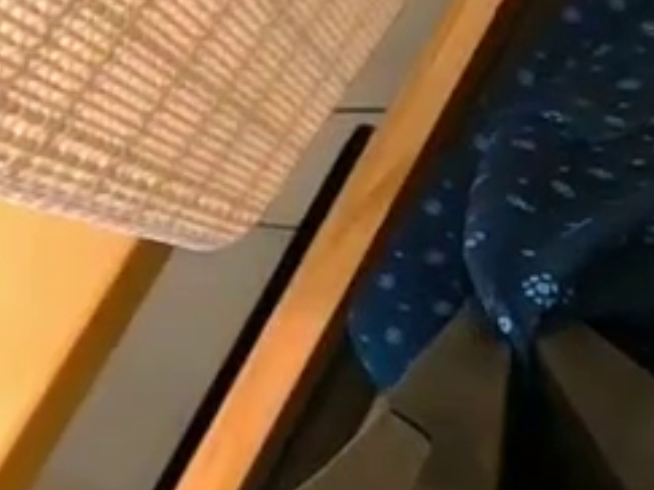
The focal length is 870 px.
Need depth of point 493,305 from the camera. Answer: 9.8 centimeters
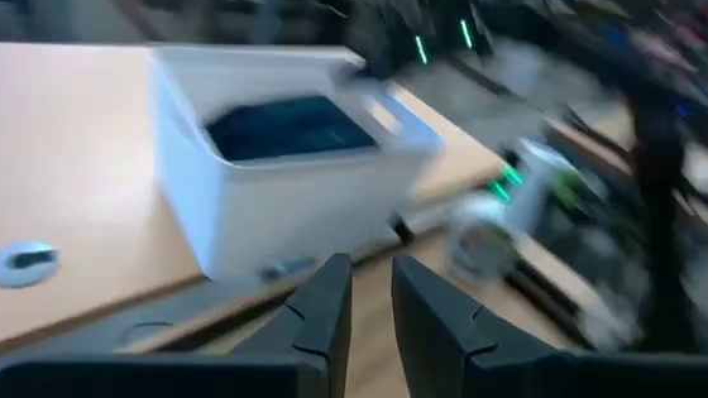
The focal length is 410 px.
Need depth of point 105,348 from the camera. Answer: 45.3 centimeters
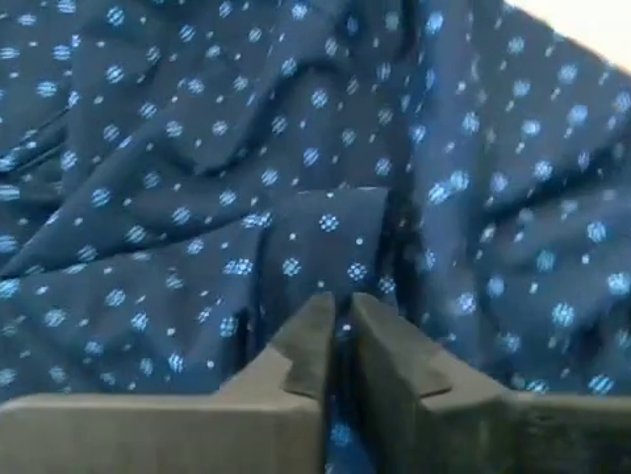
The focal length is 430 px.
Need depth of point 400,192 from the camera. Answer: 12.8 centimeters
